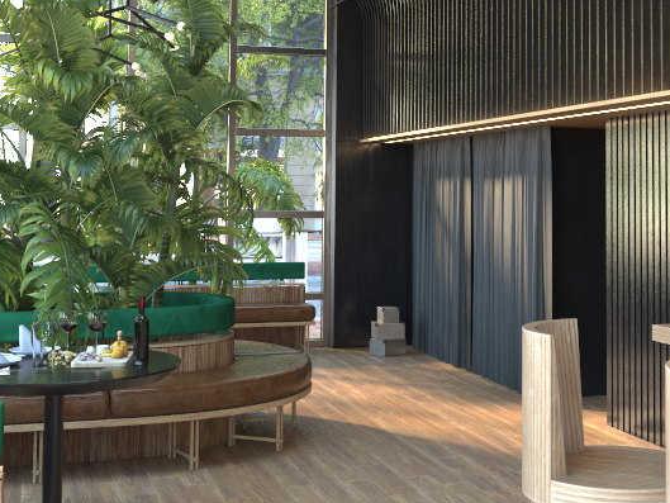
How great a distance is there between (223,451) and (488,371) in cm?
322

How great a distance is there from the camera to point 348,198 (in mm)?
11181

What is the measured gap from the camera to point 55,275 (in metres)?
6.15

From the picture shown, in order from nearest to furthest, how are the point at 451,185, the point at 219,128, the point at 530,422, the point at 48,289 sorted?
the point at 530,422 < the point at 48,289 < the point at 451,185 < the point at 219,128

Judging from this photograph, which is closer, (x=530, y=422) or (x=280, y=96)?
(x=530, y=422)

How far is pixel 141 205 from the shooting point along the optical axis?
23.5ft

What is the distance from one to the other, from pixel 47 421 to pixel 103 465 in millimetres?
1412

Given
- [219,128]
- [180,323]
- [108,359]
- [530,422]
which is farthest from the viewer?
[219,128]

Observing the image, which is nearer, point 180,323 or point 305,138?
point 180,323

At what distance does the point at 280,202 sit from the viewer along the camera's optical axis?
11.2 meters

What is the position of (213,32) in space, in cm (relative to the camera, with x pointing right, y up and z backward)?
(-81, 145, -740)

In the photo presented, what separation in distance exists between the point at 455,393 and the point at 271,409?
1.48 meters

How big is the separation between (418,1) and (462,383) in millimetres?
3247

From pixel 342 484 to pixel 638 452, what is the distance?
8.96 feet

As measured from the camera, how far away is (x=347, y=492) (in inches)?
231

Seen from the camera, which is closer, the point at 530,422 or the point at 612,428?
the point at 530,422

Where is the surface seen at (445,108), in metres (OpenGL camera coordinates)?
(0.88, 1.15, -8.92)

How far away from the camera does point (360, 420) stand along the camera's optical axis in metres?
7.70

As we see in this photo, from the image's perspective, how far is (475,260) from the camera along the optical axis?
9519mm

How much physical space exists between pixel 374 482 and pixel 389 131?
491 centimetres

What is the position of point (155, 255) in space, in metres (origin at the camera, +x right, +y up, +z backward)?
(-1.71, -0.02, -10.96)

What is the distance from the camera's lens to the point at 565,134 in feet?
27.5

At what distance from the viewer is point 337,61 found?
1107 centimetres
